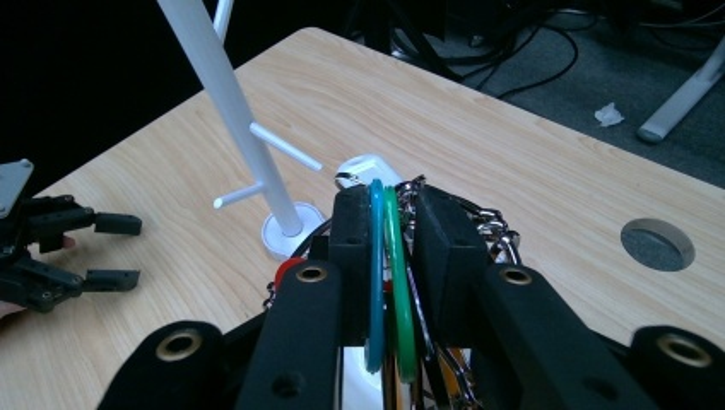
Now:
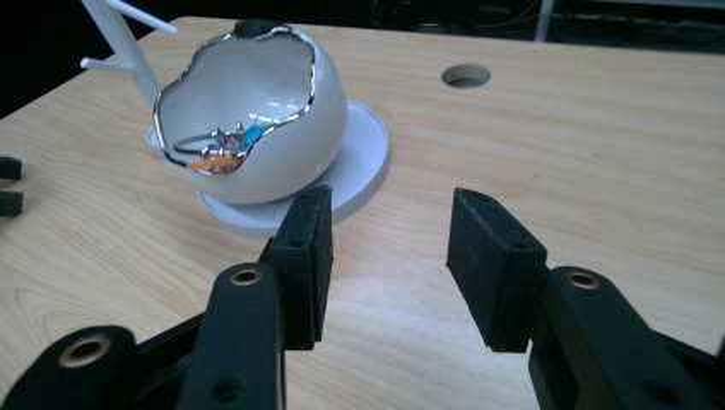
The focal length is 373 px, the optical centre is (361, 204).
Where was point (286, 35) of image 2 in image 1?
hidden
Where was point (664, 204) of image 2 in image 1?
out of view
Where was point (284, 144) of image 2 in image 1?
out of view
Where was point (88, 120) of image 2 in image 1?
[205, 166]
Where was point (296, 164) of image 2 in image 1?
out of view
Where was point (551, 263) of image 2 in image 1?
out of view
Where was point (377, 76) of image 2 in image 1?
[533, 203]
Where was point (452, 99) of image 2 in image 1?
[633, 285]
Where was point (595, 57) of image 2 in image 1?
out of view
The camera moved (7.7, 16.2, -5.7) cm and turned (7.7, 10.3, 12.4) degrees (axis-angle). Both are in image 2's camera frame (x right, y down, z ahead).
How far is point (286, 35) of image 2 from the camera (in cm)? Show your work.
In image 1: hidden, so can't triangulate
Depth by eye: about 24.4 cm
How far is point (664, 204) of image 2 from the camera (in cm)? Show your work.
In image 1: out of view, so can't triangulate
Depth by eye: about 24.7 cm
